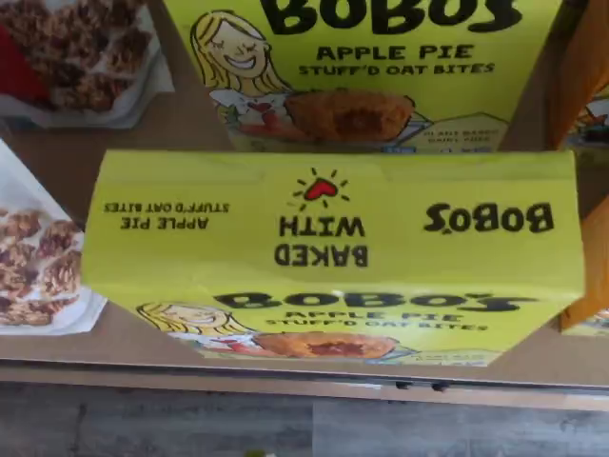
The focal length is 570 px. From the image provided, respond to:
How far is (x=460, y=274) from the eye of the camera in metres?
0.172

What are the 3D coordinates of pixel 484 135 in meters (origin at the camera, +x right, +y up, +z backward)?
(0.092, 0.055, -0.308)

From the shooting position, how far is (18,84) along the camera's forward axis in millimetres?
327

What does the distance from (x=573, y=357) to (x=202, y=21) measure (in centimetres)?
24.8

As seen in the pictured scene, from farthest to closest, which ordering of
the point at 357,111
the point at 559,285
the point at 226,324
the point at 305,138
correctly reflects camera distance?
the point at 305,138, the point at 357,111, the point at 226,324, the point at 559,285

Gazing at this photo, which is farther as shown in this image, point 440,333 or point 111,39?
point 111,39

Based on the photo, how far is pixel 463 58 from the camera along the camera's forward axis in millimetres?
251

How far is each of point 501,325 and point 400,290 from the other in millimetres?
59

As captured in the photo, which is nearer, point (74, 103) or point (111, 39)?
point (111, 39)

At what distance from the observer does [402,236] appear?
175mm

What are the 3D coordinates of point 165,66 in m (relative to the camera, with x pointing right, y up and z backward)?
(-0.094, 0.110, -0.367)

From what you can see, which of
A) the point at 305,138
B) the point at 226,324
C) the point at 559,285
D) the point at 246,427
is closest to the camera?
the point at 559,285

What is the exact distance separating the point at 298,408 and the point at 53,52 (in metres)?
0.826

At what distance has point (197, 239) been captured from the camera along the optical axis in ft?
0.594

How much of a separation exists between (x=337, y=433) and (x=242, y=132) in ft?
2.584

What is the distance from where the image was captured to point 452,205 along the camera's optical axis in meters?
0.176

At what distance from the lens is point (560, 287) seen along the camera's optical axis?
169 millimetres

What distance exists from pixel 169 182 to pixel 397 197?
7.4cm

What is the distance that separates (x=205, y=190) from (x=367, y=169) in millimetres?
53

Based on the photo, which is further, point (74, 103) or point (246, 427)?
point (246, 427)

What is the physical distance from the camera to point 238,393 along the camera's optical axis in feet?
3.408

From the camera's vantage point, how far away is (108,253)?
18.3 cm

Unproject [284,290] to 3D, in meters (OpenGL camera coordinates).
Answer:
(-0.009, -0.017, -0.183)
